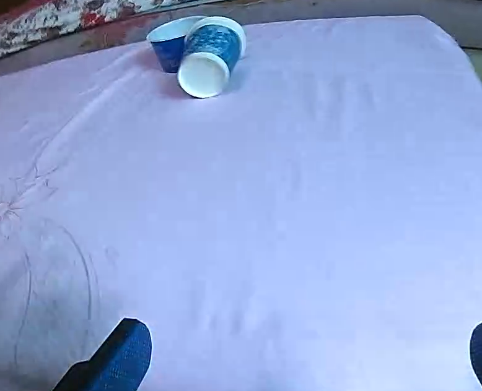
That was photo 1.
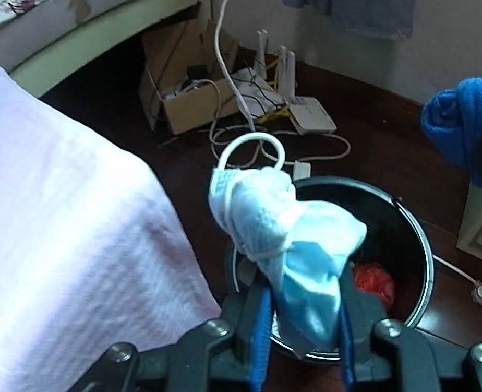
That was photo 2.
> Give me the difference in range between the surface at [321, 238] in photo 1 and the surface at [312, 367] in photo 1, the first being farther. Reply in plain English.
2.3in.
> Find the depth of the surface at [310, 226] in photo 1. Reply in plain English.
9.6in or so.
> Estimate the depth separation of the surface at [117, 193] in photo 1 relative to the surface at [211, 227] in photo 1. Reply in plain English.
Just about 2.0in.
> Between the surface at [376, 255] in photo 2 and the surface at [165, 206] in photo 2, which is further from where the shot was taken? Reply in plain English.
The surface at [376, 255] in photo 2 is deeper.
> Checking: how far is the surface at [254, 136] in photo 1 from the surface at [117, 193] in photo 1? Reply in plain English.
5.0in or so.
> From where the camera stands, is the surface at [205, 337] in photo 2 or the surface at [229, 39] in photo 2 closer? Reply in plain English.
I'd say the surface at [205, 337] in photo 2.
